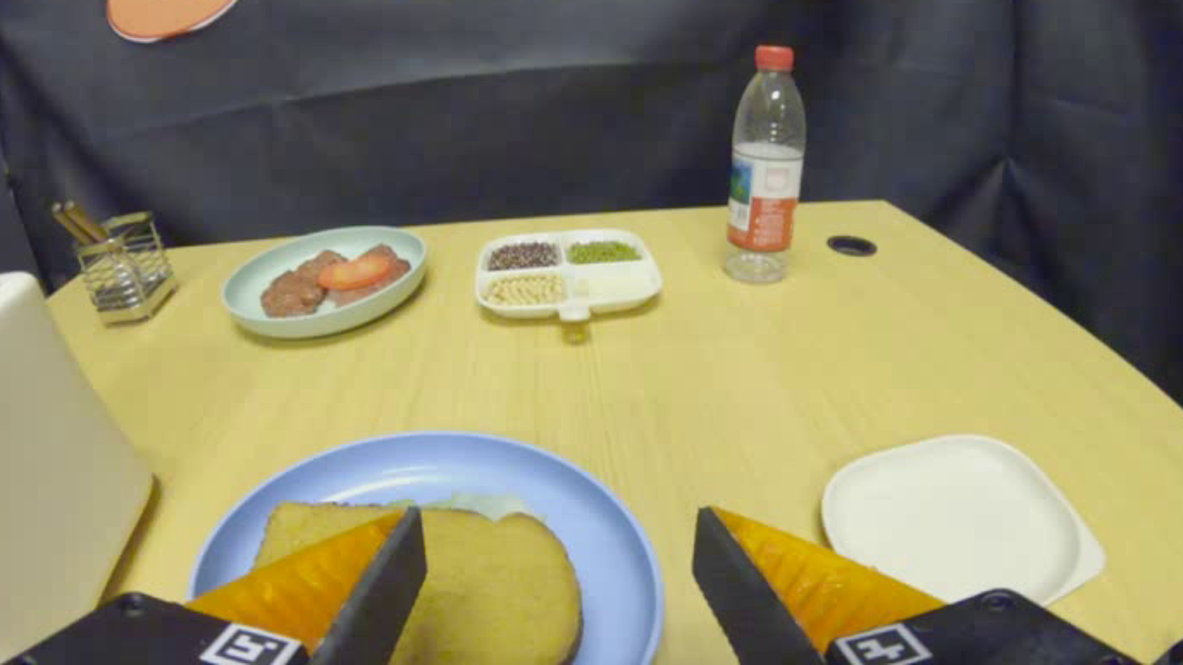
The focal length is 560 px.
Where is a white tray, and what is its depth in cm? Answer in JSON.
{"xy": [603, 288], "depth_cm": 46.8}
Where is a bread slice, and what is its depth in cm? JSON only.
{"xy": [496, 621], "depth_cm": 15.1}
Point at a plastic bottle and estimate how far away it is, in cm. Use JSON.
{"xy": [772, 112], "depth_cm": 41.7}
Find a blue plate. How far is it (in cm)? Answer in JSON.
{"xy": [412, 466], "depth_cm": 26.1}
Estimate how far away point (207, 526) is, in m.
0.221
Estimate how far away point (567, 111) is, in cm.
73.7
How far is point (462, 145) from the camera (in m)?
0.742
